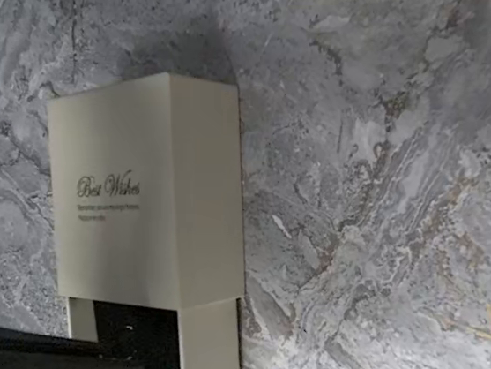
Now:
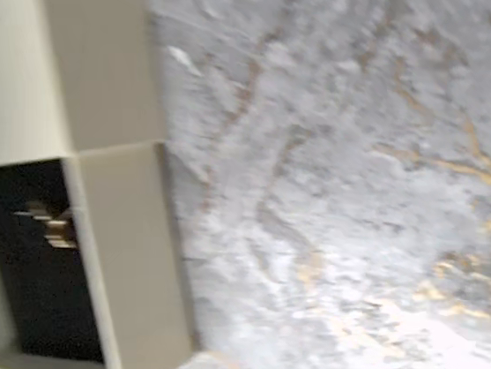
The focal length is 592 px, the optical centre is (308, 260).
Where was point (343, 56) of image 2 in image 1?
[400, 243]
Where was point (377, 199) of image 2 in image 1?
[420, 347]
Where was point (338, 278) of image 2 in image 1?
out of view
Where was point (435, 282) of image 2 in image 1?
out of view
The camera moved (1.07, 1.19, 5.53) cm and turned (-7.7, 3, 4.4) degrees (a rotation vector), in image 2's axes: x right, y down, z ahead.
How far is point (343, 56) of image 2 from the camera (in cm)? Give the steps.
In image 1: (400, 243)
Lens distortion: small, but non-square pixels can throw off triangulation
Depth: about 14.2 cm
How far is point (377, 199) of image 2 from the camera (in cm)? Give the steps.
In image 1: (420, 347)
Lens distortion: small, but non-square pixels can throw off triangulation
Depth: about 14.5 cm
